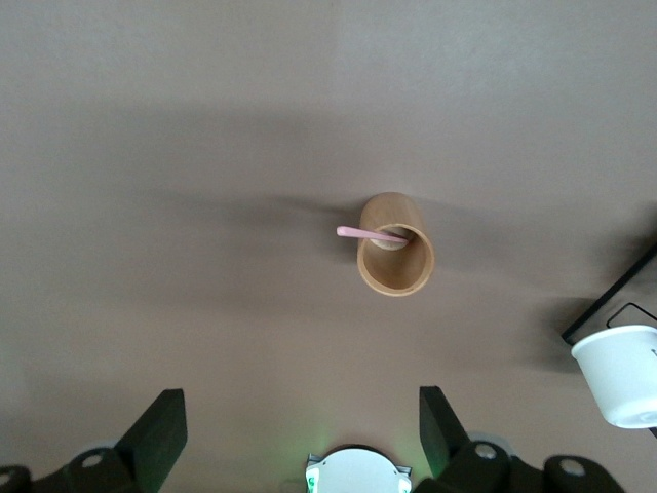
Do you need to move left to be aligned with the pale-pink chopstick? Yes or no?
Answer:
no
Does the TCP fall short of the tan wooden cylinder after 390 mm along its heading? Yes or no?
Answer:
no
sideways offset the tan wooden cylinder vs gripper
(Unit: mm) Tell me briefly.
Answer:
Approximately 89 mm right.
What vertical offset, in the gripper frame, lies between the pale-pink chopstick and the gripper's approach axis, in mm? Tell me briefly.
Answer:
Offset is 49 mm up.
